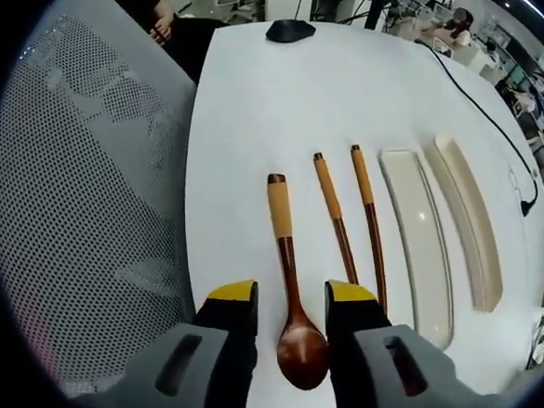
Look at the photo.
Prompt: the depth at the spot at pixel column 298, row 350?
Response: 4.3 in

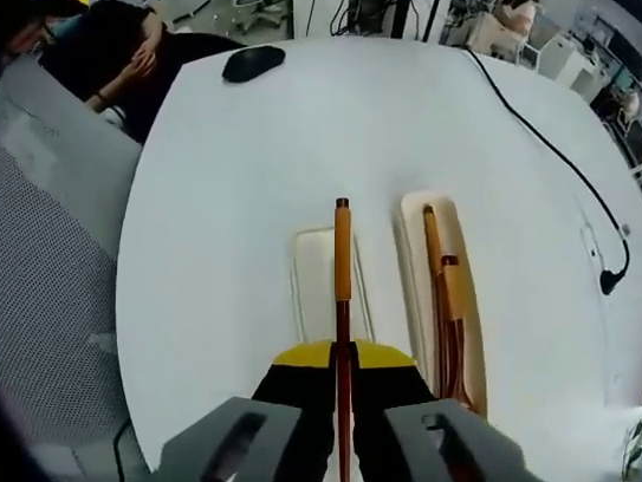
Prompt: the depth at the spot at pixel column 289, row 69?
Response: 11.9 in

